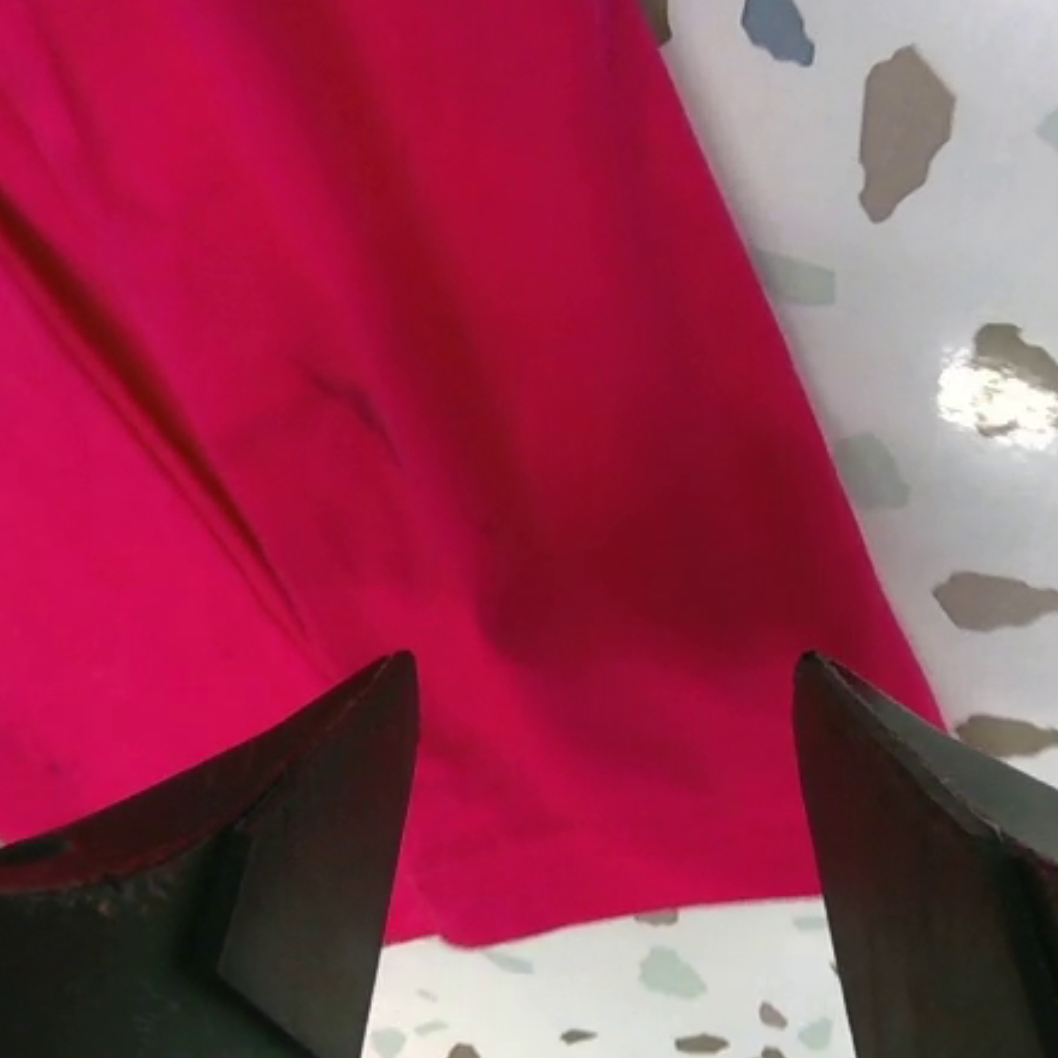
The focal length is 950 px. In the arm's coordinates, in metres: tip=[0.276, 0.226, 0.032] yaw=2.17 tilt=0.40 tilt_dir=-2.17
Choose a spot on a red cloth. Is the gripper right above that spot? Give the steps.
Red cloth: pixel (295, 326)
Spot straight below the gripper: (622, 609)
Gap right in the picture ≈ -0.054 m
Gap up in the picture ≈ 0.047 m
Picture right, in the arm's axes = (cos(yaw), sin(yaw)) = (cos(2.17), sin(2.17)) = (-0.564, 0.826)
Picture up, in the arm's axes = (-sin(yaw), cos(yaw)) = (-0.826, -0.564)
Move = gap right × picture right + gap up × picture up = -0.054 × (-0.564, 0.826) + 0.047 × (-0.826, -0.564) = (-0.008, -0.071) m
Goal = tip + move = (0.276, 0.226) + (-0.008, -0.071) = (0.268, 0.155) m
Distance to move = √((-0.008)² + (-0.071)²) = 0.071 m
Lined up (within 0.02 m)? 0.071 ≥ 0.02, so no
